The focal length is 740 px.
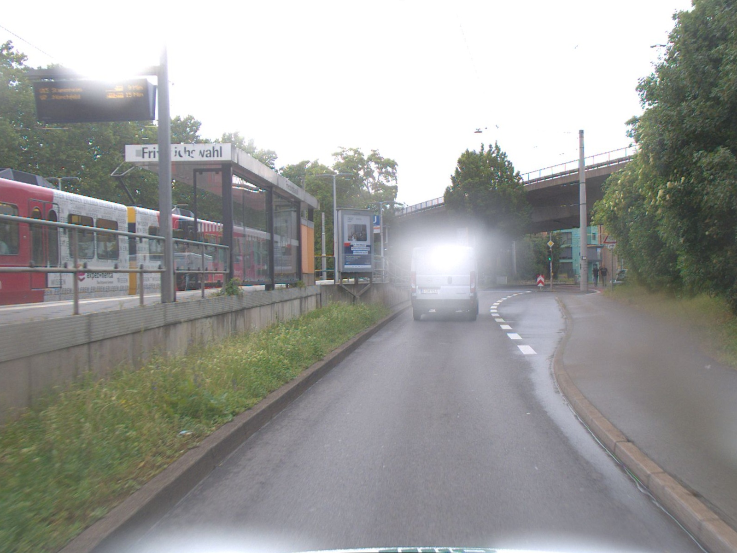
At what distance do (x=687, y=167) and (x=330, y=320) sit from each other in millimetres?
8183

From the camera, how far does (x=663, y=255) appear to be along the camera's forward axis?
2302 cm

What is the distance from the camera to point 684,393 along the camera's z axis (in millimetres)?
8122

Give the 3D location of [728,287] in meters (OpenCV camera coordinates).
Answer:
(7.43, 0.22, 15.07)

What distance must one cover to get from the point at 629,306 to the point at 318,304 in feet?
35.0

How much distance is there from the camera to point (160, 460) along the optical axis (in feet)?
17.9

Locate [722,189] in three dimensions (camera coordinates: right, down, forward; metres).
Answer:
(6.18, -1.44, 12.74)

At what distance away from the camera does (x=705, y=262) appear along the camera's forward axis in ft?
49.7

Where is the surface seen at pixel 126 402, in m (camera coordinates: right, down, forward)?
(-2.01, 0.99, 6.27)

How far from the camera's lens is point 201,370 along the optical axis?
25.4 ft

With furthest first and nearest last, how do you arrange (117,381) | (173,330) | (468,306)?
(468,306), (173,330), (117,381)

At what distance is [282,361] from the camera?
32.1ft

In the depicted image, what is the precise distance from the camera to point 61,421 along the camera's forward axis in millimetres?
5436

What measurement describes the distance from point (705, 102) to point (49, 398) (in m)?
11.2

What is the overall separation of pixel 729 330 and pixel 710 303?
23.4ft

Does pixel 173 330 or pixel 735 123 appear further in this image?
pixel 735 123

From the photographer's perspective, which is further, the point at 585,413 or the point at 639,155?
the point at 639,155

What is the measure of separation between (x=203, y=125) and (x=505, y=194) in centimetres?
2751

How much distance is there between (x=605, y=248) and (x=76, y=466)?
33.7m

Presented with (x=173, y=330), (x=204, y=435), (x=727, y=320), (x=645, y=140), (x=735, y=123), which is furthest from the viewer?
(x=645, y=140)

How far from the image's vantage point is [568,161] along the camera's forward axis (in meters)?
65.2

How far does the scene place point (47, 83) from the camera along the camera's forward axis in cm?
1064

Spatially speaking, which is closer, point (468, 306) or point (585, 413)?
point (585, 413)
